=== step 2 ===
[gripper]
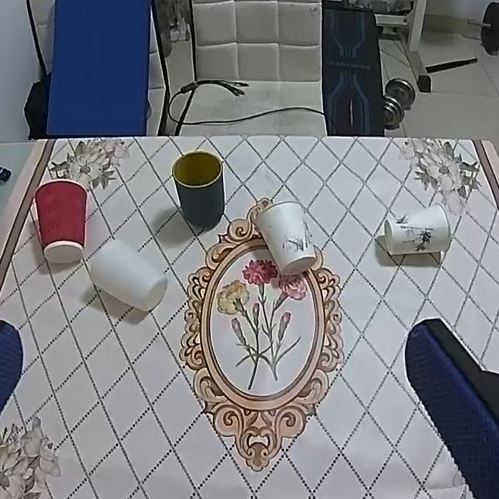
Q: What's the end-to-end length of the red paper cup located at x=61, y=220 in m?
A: 0.143
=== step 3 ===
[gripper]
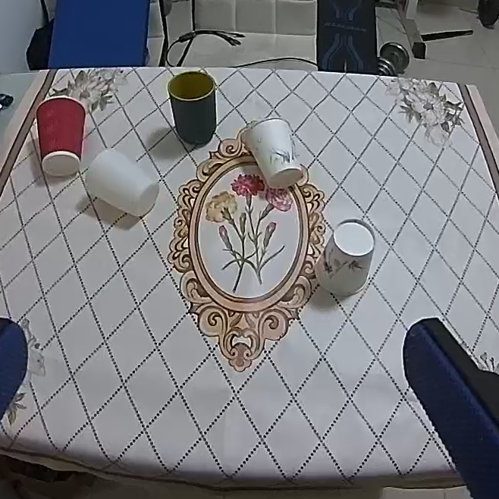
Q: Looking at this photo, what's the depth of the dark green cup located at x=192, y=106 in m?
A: 0.722
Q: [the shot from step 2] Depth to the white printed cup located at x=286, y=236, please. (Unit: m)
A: 0.656
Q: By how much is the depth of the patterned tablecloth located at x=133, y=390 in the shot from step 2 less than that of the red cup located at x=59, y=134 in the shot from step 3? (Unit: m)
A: 0.154
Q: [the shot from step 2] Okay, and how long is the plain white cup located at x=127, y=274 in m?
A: 0.113
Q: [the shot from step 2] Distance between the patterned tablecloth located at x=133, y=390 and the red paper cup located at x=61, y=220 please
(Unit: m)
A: 0.286
